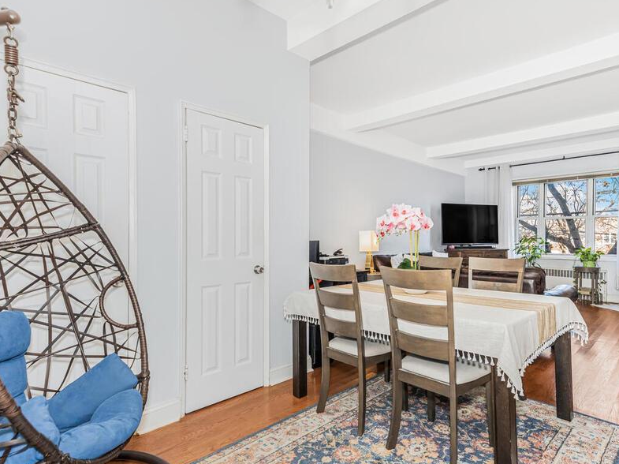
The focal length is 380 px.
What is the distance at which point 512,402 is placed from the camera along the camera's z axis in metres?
1.58

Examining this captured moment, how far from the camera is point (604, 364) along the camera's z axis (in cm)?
313

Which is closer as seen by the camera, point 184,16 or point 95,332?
point 95,332

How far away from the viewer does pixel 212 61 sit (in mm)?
2693

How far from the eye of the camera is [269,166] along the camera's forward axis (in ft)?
9.75

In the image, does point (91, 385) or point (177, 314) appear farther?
point (177, 314)

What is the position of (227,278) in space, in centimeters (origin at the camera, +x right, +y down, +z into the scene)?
(-56, 32, 272)

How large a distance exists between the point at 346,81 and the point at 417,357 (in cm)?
319

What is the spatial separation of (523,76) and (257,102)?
8.54 feet

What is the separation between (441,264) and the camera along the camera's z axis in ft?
8.94

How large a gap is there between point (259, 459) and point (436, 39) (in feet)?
11.1

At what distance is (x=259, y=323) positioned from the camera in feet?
9.51

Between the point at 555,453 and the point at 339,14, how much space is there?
2.99 m

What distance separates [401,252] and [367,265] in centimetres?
128

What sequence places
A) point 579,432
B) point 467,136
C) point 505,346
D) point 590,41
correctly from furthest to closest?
point 467,136
point 590,41
point 579,432
point 505,346

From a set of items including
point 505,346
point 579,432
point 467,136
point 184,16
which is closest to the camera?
point 505,346

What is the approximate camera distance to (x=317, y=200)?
493cm

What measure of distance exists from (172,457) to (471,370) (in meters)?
1.61

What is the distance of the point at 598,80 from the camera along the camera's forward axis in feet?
12.7

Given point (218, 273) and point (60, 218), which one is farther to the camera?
point (218, 273)

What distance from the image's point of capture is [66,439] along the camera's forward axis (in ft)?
4.18

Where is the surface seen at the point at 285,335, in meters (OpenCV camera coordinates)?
(-0.19, 0.83, 3.06)

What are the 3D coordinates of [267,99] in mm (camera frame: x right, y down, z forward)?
(-310, -1011, 3009)
